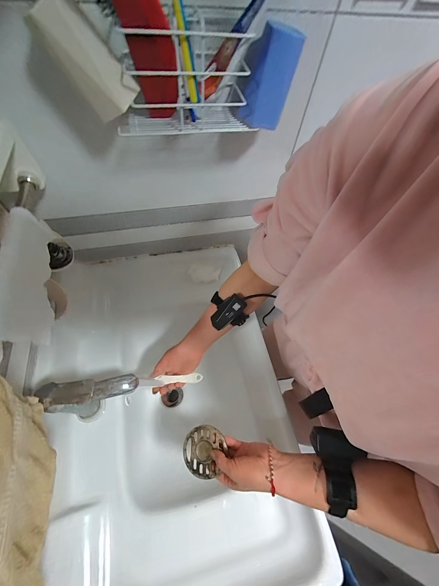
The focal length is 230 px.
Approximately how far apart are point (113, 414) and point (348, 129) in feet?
2.264

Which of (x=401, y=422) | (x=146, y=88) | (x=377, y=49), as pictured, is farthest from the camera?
(x=377, y=49)

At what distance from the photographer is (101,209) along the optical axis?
50.7 centimetres

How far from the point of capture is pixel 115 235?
57.9cm

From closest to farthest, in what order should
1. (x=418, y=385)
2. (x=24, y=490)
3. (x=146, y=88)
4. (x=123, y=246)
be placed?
1. (x=418, y=385)
2. (x=24, y=490)
3. (x=146, y=88)
4. (x=123, y=246)

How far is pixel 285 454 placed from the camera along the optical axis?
0.353 meters

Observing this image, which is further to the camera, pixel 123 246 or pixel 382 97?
pixel 123 246

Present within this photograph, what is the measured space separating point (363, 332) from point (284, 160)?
1.359 feet

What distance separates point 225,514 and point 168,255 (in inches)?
23.65

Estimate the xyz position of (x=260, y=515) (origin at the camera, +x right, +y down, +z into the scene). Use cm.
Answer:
(8.0, 43.3, 45.1)

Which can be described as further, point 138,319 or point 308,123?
point 138,319

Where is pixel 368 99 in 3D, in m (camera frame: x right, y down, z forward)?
(0.124, -0.161, 0.194)

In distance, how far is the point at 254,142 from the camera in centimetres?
45.7

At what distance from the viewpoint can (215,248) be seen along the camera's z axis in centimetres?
68.7

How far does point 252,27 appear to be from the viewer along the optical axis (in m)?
0.272

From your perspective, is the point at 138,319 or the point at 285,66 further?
the point at 138,319

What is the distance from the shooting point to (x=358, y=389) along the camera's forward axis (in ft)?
0.921

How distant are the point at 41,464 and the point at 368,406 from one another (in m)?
0.403

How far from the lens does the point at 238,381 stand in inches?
25.16

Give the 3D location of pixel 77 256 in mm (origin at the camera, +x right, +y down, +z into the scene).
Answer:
(-361, -92, 599)

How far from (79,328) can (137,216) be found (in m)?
0.300

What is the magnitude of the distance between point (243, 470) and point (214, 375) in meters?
0.318

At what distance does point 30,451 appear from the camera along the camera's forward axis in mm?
282
